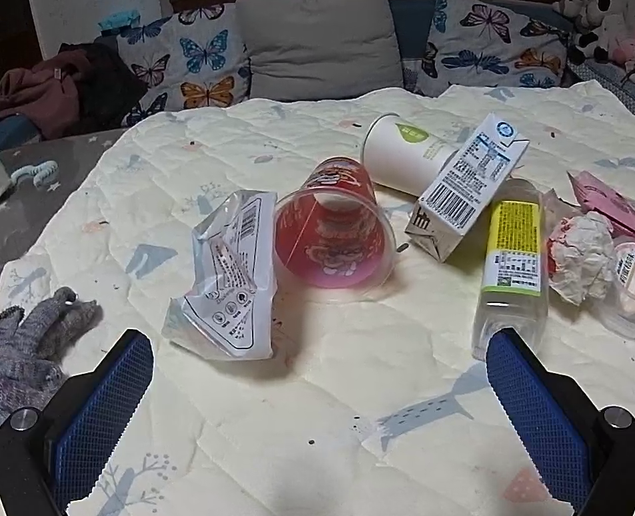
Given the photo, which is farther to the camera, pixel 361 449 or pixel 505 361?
pixel 361 449

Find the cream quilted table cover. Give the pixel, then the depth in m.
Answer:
(317, 431), 0.225 m

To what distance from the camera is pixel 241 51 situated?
148.0 centimetres

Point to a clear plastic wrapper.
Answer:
(227, 278)

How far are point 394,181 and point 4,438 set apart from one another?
0.355m

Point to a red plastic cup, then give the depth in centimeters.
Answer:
(334, 231), 35.6 centimeters

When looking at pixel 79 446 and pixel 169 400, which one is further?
pixel 169 400

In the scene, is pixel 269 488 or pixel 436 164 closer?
pixel 269 488

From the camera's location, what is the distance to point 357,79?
144.6cm

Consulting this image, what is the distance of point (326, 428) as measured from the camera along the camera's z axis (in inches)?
8.93

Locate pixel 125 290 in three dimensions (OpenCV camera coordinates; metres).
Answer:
(-0.165, 0.031, 0.328)

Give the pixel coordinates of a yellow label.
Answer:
(514,271)

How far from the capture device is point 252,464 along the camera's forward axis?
212 mm

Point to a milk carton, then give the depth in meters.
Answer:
(471,187), 0.273 meters

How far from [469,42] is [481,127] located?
1362mm

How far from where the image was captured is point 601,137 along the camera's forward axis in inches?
17.77

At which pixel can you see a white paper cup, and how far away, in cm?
[401,154], 34.9 cm

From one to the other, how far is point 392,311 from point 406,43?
5.081 feet

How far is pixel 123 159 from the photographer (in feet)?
1.689

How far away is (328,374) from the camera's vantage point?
10.06 inches

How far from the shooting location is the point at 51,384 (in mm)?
240

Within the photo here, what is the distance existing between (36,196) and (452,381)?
0.566 metres

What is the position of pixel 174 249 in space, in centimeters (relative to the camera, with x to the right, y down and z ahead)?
(-13.2, -0.6, 36.5)
